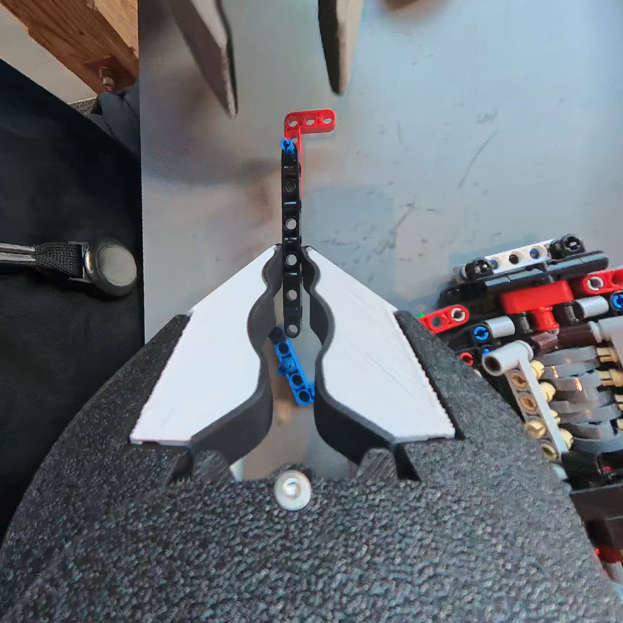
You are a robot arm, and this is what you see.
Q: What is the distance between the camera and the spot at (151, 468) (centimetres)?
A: 6.0
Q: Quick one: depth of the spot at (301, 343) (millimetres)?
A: 163
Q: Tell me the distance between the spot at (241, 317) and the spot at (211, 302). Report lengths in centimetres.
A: 1.3
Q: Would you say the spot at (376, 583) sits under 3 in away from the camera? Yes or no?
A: yes
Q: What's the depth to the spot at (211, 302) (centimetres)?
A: 9.8
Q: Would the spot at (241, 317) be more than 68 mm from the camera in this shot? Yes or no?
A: yes
